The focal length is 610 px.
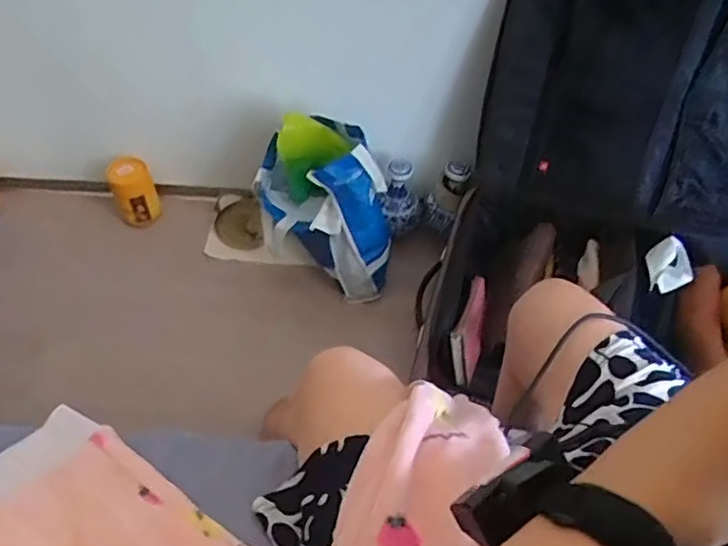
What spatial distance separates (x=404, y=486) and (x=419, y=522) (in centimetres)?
3.1

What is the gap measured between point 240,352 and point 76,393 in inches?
11.41

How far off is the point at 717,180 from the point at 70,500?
1114 mm

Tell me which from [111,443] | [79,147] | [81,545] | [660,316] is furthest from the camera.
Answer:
[79,147]

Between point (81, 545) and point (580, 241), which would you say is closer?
point (81, 545)

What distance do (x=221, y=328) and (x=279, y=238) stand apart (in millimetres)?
215

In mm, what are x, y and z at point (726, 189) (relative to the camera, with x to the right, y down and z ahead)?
(650, -150, 1100)

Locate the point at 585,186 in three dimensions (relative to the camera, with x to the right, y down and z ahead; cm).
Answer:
(44.0, -17.1, 121.4)

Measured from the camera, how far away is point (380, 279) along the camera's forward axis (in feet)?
3.906

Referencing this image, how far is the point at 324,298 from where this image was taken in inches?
47.60

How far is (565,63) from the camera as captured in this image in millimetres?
1042

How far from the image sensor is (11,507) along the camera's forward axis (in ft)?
1.575

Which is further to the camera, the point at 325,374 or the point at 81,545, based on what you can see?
the point at 325,374

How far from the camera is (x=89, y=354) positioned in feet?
3.438

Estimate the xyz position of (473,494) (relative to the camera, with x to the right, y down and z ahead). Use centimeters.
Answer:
(5.9, 12.0, 33.2)

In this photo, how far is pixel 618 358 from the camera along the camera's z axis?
0.580 metres

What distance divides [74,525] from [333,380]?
0.822 feet

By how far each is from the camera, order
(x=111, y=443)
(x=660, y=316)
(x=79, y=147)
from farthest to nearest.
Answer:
(x=79, y=147) > (x=660, y=316) > (x=111, y=443)

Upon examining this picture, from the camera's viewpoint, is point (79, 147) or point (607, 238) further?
point (79, 147)

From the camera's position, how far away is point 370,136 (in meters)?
1.392

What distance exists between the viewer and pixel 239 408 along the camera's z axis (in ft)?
3.749

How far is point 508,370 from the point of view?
733 mm

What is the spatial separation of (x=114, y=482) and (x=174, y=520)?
0.068 m
